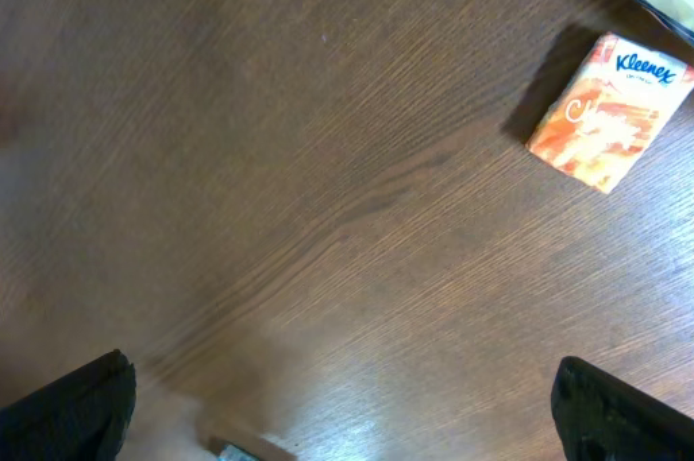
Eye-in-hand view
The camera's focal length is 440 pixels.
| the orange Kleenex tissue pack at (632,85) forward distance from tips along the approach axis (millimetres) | 170 |
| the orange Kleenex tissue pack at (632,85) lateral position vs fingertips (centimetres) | right: 15 |
